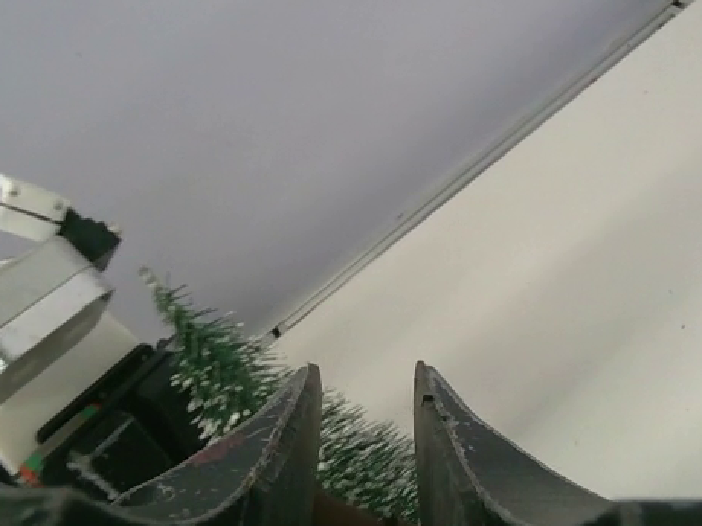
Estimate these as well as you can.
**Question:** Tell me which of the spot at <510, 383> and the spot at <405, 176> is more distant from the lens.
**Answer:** The spot at <405, 176>

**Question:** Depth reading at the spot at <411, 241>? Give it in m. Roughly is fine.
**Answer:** ~0.66m

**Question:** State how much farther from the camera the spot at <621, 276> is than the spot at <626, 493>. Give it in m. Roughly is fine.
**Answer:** ~0.09m

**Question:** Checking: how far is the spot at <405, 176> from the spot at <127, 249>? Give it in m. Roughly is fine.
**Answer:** ~0.32m

